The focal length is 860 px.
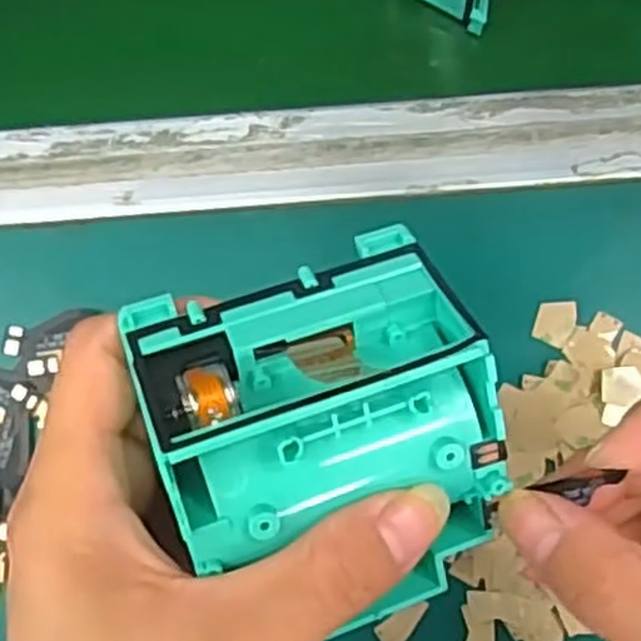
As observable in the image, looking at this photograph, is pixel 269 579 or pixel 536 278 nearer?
pixel 269 579

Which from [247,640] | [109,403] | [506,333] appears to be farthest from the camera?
[506,333]

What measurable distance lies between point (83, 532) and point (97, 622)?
1.8 cm

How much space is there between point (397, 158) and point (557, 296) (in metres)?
0.081

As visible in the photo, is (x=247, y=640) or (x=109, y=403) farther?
(x=109, y=403)

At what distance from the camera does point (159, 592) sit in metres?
0.176

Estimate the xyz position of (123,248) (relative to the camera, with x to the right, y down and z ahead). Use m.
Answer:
(-0.076, -0.028, 0.338)

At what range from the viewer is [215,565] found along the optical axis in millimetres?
182

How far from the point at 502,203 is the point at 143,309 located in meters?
0.178

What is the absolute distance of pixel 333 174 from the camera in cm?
33.3

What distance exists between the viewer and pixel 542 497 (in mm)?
192

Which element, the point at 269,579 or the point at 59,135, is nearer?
the point at 269,579

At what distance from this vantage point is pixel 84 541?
176 mm

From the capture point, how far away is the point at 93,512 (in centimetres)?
18.0

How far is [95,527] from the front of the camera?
0.585 feet

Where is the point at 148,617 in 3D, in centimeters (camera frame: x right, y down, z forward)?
(-3.4, 5.9, 17.3)

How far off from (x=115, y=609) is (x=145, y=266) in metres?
0.182

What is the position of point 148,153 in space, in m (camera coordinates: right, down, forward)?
(-0.067, -0.065, 0.339)

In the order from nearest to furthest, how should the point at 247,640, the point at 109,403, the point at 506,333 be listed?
1. the point at 247,640
2. the point at 109,403
3. the point at 506,333

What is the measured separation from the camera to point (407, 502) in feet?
0.613

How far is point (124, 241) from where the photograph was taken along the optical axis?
33.8 cm

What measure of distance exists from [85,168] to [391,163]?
119 millimetres
